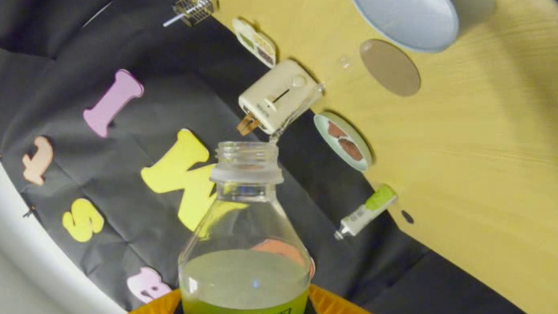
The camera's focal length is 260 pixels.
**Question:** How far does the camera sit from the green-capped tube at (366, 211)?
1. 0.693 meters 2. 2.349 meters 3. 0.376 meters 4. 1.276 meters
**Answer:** 1.

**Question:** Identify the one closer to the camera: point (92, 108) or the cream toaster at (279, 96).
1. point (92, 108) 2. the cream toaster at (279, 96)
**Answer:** 2.

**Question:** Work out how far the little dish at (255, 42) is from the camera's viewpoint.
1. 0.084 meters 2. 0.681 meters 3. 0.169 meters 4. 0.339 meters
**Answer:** 2.

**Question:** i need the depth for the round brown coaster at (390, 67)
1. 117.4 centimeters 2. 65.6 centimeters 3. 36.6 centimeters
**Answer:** 3.

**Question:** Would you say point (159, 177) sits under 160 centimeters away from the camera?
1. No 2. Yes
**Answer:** 2.

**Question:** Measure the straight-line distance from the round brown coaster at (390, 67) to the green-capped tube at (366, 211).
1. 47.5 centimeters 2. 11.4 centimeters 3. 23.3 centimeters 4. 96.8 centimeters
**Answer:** 1.

